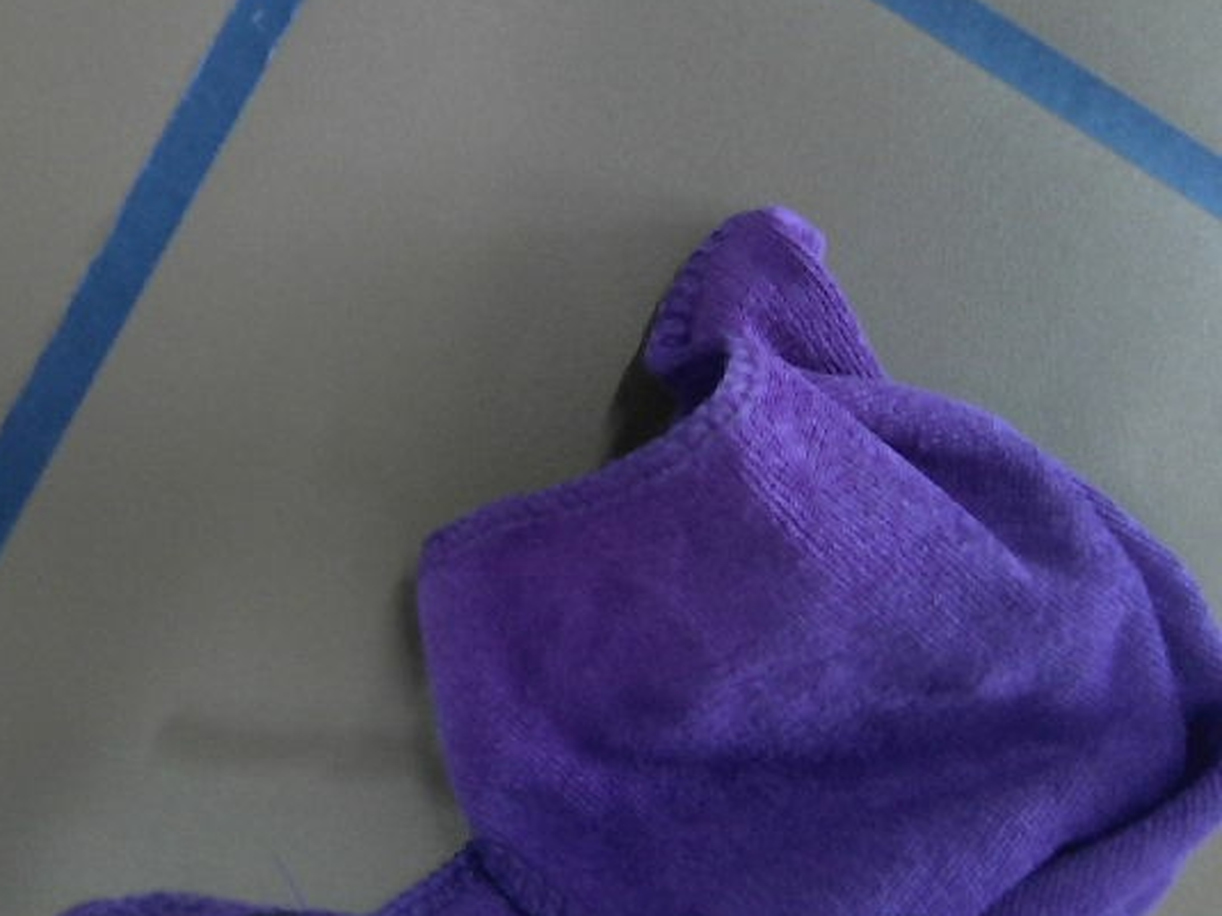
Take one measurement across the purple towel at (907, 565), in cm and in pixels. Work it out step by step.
Real size ~ 13.6 cm
Opposite edges: (423, 565), (1179, 565)
Size in pixels = 1179 - 423 = 756 px
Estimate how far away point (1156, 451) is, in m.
0.210
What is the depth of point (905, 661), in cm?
17.2
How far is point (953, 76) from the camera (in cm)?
19.9
